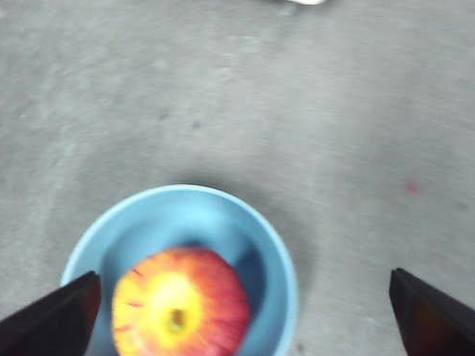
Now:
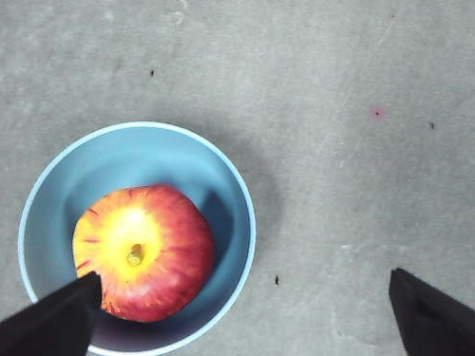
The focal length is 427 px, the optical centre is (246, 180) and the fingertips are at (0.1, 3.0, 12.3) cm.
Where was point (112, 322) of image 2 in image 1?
out of view
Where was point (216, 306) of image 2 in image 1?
out of view
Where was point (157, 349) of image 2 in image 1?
out of view
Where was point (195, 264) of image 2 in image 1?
[233, 336]
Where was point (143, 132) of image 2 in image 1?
[188, 194]
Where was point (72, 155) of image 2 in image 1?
[119, 211]
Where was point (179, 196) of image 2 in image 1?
[221, 263]
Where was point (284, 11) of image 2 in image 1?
[330, 78]
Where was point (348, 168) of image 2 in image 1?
[378, 240]
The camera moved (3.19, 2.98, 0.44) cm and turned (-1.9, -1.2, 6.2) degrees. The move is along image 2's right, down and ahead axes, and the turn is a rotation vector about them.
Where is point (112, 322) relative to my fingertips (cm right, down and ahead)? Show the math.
Match in image 1: out of view, so can't triangulate
Estimated depth ≈ 23.3 cm
Right of the camera = (x - centre x) · depth / focal length = (112 - 246) · 23.3 / 427 = -7.3 cm
Down from the camera = (y - centre y) · depth / focal length = (322 - 180) · 23.3 / 427 = 7.7 cm
Offset = (right, down, depth) - fingertips = (-7.3, 7.7, 23.3) - (0.1, 3.0, 12.3) = (-7.4, 4.7, 11.0) cm
Between the fingers? no
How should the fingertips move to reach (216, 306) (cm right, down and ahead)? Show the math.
Match in image 1: out of view, so can't triangulate
Estimated depth ≈ 22.3 cm
Right of the camera = (x - centre x) · depth / focal length = (216 - 246) · 22.3 / 427 = -1.6 cm
Down from the camera = (y - centre y) · depth / focal length = (306 - 180) · 22.3 / 427 = 6.6 cm
Offset = (right, down, depth) - fingertips = (-1.6, 6.6, 22.3) - (0.1, 3.0, 12.3) = (-1.7, 3.6, 10.0) cm
Between the fingers? no
